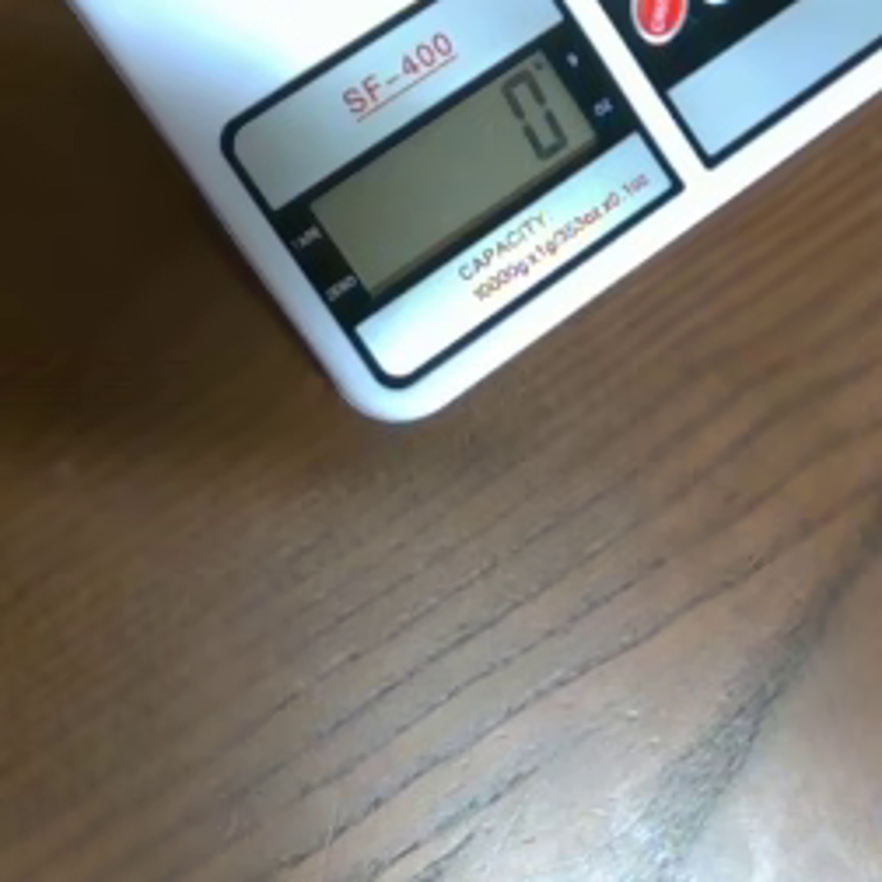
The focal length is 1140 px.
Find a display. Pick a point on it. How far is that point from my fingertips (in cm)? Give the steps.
Where the fingertips would meet: pixel (411, 711), depth ~ 9.5 cm
Display: pixel (509, 134), depth ~ 20.5 cm
Ahead = object depth - fingertip depth = 20.5 - 9.5 = 11.0 cm
Right of the fingertips ~ 1.7 cm
Down from the fingertips ~ -6.5 cm
Straight-line distance = sqrt(ahead**2 + right**2 + down**2) = sqrt(11.0**2 + 1.7**2 + (-6.5)**2) = 12.9 cm
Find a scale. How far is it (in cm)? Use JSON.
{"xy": [488, 15], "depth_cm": 20.4}
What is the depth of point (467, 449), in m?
0.214
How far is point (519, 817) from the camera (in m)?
0.207
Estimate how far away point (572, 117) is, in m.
0.207
